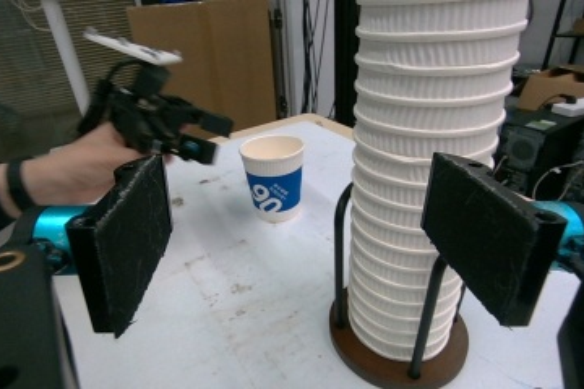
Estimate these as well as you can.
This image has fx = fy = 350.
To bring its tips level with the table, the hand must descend 188mm.
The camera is 252mm above the table.
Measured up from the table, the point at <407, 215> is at 137mm.
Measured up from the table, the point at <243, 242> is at 0mm.
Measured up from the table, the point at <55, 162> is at 126mm.
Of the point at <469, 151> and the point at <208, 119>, the point at <469, 151> is higher.
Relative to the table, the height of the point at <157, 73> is 190mm.
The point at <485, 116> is 190mm above the table.
